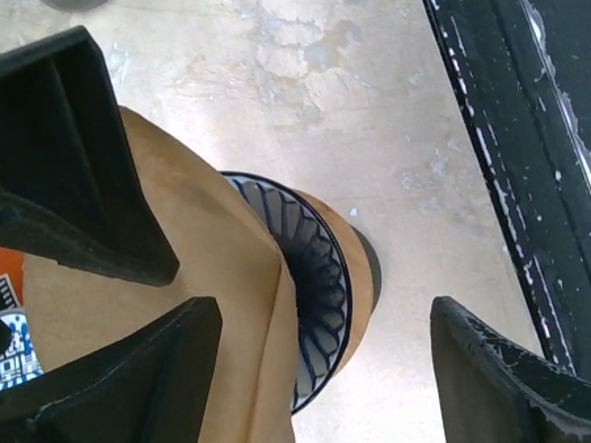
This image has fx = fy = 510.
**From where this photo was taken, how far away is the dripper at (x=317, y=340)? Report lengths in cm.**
19.0

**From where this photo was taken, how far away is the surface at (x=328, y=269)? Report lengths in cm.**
18.5

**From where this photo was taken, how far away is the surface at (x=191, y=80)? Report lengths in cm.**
41.3

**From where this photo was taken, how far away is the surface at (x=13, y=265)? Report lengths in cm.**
39.9

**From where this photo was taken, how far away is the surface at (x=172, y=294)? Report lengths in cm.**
17.5

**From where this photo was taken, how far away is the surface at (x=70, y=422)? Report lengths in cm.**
7.3

